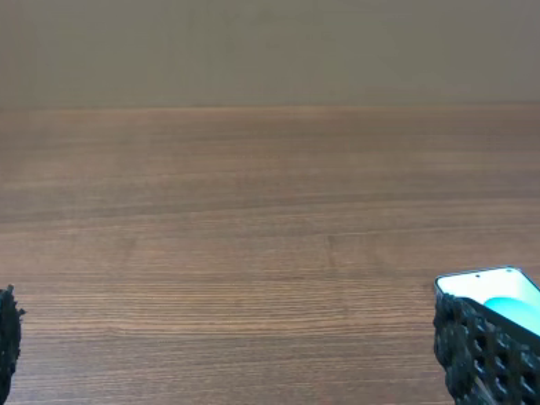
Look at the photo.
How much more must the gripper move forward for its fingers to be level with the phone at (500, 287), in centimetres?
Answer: 17.5
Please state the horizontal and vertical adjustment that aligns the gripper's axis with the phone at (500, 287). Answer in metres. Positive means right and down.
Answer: [0.191, 0.151]
